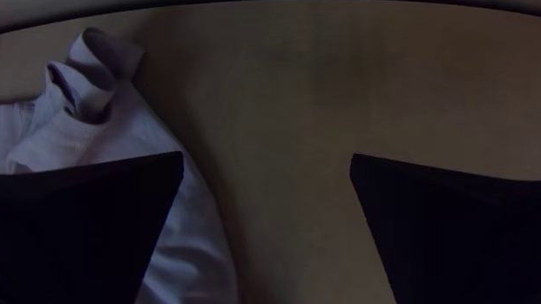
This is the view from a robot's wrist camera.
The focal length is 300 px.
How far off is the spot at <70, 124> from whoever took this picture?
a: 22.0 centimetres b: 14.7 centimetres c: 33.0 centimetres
b: 14.7 centimetres
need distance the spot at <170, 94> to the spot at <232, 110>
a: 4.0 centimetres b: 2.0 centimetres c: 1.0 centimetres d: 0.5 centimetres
a: 4.0 centimetres
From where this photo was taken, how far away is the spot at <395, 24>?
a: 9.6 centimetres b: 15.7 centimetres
b: 15.7 centimetres
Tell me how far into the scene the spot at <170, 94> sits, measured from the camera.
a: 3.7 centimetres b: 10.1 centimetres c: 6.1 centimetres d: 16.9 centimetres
d: 16.9 centimetres
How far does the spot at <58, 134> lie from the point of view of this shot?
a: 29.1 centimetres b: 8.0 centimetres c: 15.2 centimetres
c: 15.2 centimetres
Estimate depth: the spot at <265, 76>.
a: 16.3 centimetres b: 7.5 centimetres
a: 16.3 centimetres
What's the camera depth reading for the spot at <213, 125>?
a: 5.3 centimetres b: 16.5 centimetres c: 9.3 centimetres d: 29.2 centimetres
b: 16.5 centimetres
